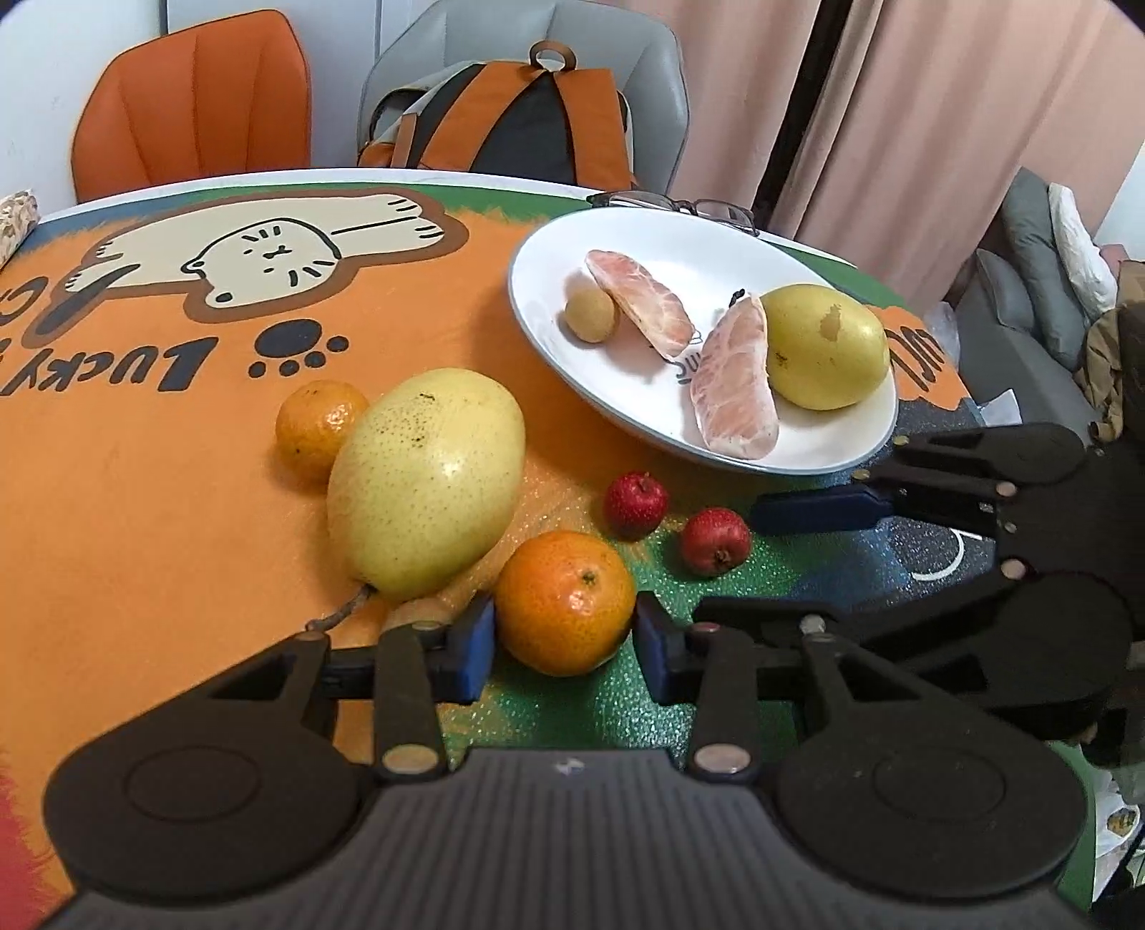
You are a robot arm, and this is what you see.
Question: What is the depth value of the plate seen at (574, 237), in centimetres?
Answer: Around 27.3 centimetres.

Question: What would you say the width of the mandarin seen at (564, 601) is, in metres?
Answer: Around 0.039 metres.

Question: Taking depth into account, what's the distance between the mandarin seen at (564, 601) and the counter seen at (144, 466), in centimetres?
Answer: Around 19.9 centimetres.

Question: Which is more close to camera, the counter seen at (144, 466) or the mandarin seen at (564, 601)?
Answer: The mandarin.

